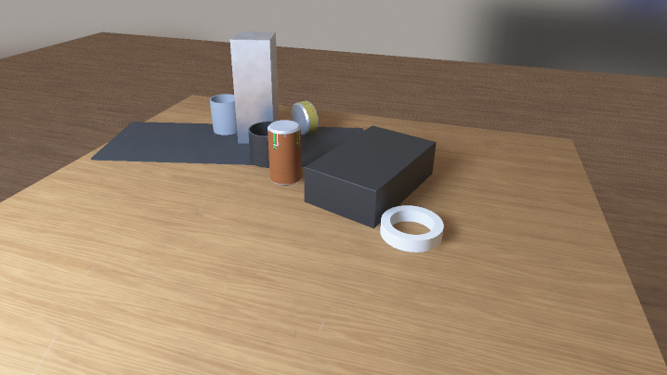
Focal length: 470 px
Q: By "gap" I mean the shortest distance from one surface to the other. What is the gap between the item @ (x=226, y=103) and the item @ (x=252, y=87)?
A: 1 cm.
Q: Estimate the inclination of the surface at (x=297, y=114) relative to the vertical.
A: 0°.
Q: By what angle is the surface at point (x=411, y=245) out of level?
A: 90°.
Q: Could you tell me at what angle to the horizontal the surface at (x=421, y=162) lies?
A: 90°.
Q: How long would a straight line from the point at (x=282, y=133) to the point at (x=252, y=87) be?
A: 22 cm.
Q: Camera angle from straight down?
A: 60°.
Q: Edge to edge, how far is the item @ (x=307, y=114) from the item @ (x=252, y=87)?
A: 3 cm.
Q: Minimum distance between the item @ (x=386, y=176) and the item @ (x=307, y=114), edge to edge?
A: 16 cm.
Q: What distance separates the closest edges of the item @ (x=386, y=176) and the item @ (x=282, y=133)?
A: 6 cm.
